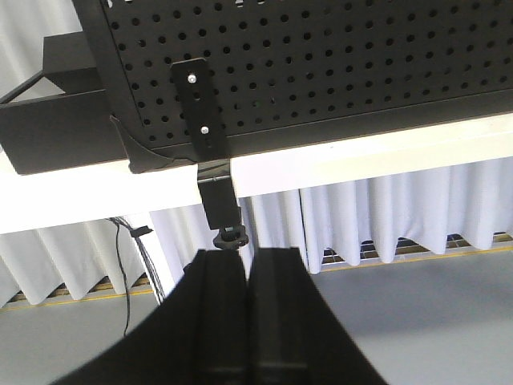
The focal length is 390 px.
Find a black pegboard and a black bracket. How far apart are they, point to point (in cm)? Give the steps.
Black pegboard: pixel (296, 62), depth: about 32.0 cm
Black bracket: pixel (191, 74), depth: about 32.1 cm
Gap across the image: about 8.6 cm
Depth gap = 32.1 - 32.0 = 0.1 cm
Total distance = sqrt(gap across the image^2 + depth gap^2) = sqrt(8.6^2 + 0.1^2) = 8.6 cm
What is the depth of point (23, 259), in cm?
136.9
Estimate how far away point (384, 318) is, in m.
1.188
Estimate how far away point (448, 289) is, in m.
1.232
